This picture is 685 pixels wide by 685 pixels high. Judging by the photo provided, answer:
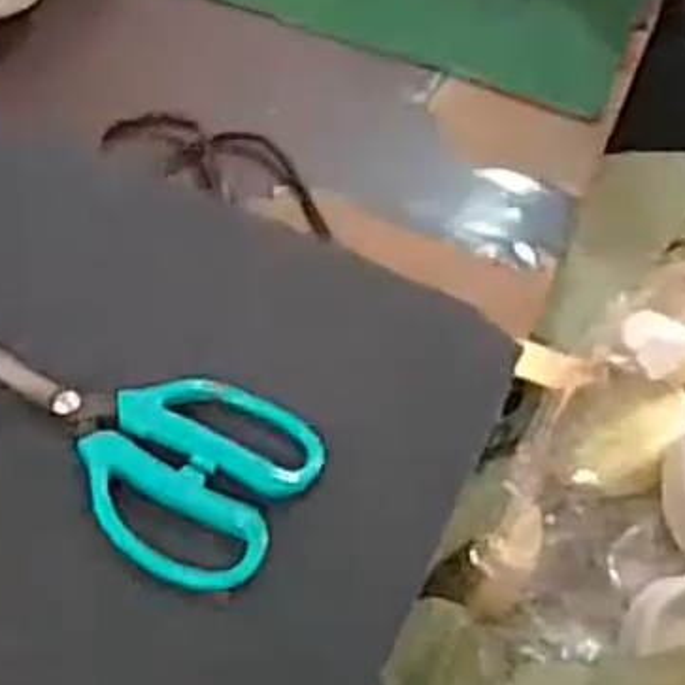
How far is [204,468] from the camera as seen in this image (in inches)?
18.92

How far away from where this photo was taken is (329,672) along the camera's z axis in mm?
477

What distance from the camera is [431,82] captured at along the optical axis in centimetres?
82.1

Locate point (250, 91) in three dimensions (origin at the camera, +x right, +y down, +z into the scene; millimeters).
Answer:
(-59, -161, 782)

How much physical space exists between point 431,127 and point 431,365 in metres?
0.31

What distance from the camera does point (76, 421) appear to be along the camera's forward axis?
0.49 metres

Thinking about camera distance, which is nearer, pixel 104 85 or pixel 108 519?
pixel 108 519

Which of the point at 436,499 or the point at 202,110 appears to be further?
the point at 202,110

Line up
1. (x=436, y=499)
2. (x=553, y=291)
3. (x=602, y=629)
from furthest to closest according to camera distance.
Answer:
(x=553, y=291), (x=602, y=629), (x=436, y=499)

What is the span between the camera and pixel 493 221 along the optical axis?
2.606 feet

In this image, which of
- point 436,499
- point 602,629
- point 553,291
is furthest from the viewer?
point 553,291

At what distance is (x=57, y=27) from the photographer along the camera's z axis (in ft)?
2.62

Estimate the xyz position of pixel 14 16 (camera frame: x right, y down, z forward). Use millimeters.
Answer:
(-218, -218, 801)

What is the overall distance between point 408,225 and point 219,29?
0.598ft

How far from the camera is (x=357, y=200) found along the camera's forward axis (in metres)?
0.79

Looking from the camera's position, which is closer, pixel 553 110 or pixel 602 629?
pixel 602 629

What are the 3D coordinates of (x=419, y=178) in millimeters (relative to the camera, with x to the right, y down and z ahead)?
(50, -107, 803)

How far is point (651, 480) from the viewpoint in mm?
665

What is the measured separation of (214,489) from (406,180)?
1.231 feet

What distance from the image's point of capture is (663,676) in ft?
1.87

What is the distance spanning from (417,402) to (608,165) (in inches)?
13.45

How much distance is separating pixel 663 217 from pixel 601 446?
0.23 metres

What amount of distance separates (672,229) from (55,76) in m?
0.41
